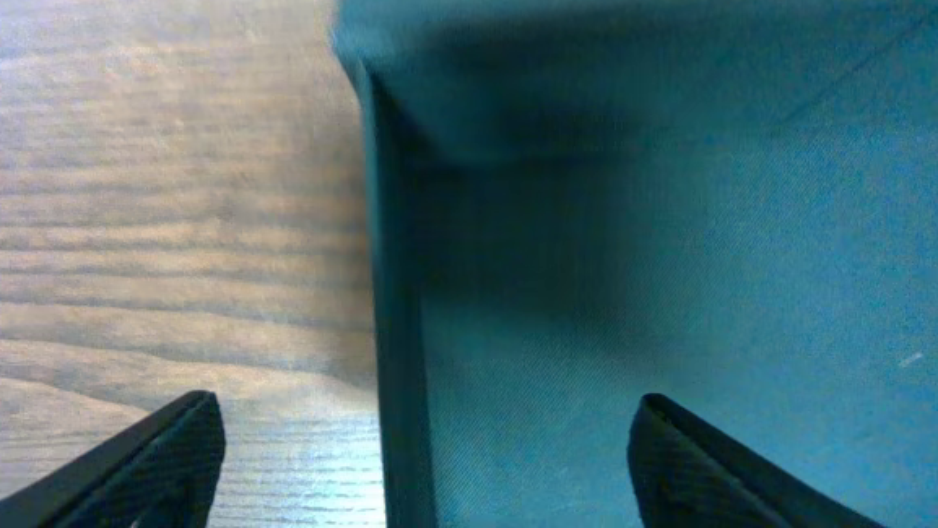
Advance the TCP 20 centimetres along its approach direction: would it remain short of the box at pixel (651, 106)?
No.

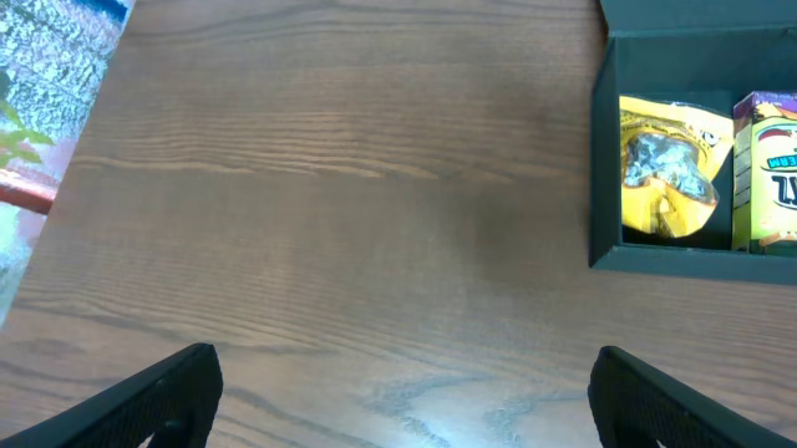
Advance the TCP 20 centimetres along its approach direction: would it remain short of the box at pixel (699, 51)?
Yes.

